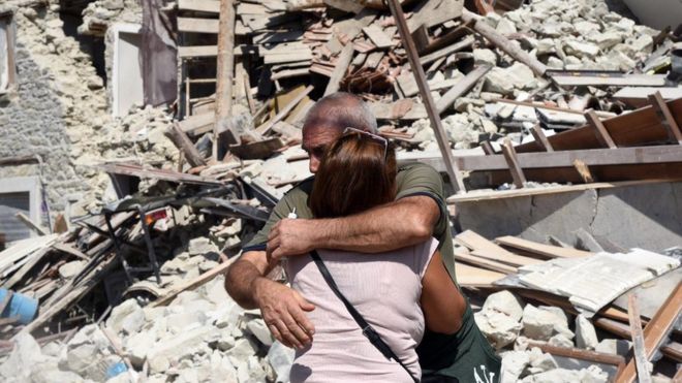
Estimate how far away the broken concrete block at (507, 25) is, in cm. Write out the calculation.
Edge pixels: (498, 22), (516, 32)
True size ≈ 31.2 cm
Size in pixels = sqrt((516 - 498)^2 + (32 - 22)^2) = 21 px
Focal length ≈ 660 px
Depth = focal length * true size / size in pixels = 660 * 31.2 / 21 = 980.6 cm
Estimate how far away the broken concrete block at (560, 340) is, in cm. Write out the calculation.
Edge pixels: (547, 341), (574, 344)
True size ≈ 17.2 cm
Size in pixels = sqrt((574 - 547)^2 + (344 - 341)^2) = 27 px
Depth = focal length * true size / size in pixels = 660 * 17.2 / 27 = 420.4 cm
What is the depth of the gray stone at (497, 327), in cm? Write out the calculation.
Edge pixels: (477, 325), (521, 325)
True size ≈ 28.0 cm
Size in pixels = 521 - 477 = 44 px
Depth = focal length * true size / size in pixels = 660 * 28.0 / 44 = 420.0 cm
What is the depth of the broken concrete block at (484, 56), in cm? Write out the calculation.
Edge pixels: (472, 57), (497, 57)
True size ≈ 35.1 cm
Size in pixels = 497 - 472 = 25 px
Depth = focal length * true size / size in pixels = 660 * 35.1 / 25 = 926.6 cm
